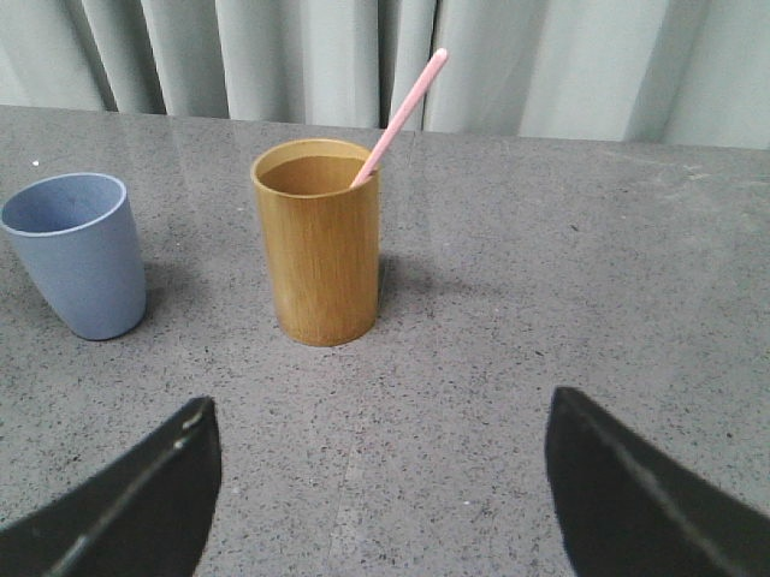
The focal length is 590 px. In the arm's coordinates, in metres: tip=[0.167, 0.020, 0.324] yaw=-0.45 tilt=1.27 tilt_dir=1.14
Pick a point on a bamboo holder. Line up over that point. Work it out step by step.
Bamboo holder: pixel (319, 241)
Going straight down, the gripper lands: below the image
Error right in the image ≈ -0.050 m
Error up in the image ≈ 0.231 m
Image right, in the arm's axes = (cos(yaw), sin(yaw)) = (cos(-0.45), sin(-0.45)) = (0.900, -0.435)
Image up, in the arm's axes = (-sin(yaw), cos(yaw)) = (0.435, 0.900)
Move = error right × image right + error up × image up = -0.050 × (0.900, -0.435) + 0.231 × (0.435, 0.900) = (0.055, 0.230) m
Target = tip + move = (0.167, 0.020) + (0.055, 0.230) = (0.222, 0.250) m
Length of the move = √(0.055² + 0.230²) = 0.236 m
Lined up already (within 0.02 m)? 0.236 ≥ 0.02, so no
